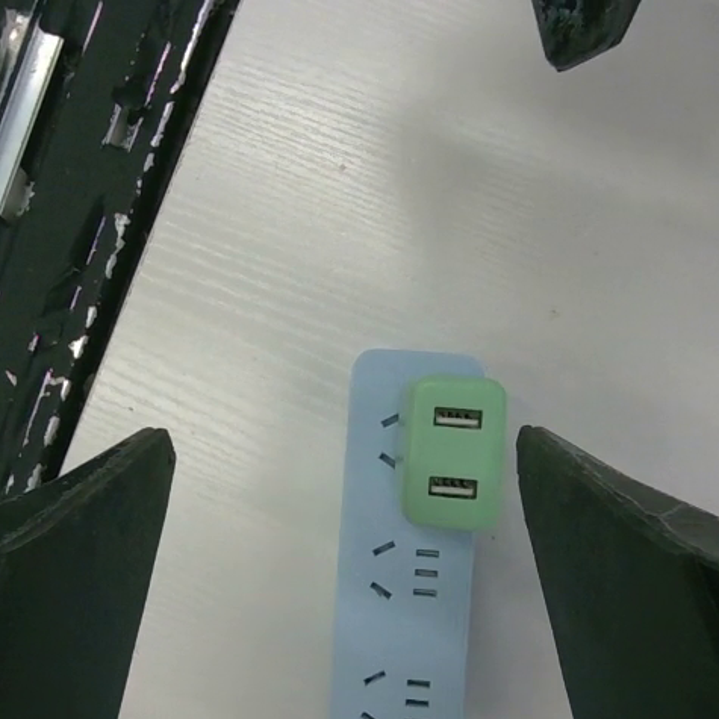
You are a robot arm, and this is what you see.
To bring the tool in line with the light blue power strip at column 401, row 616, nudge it right.
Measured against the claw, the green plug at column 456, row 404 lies right.
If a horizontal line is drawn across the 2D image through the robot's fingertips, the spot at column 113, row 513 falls below it.
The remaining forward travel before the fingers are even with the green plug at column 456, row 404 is 18 mm.
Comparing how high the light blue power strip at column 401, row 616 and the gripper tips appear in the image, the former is lower.
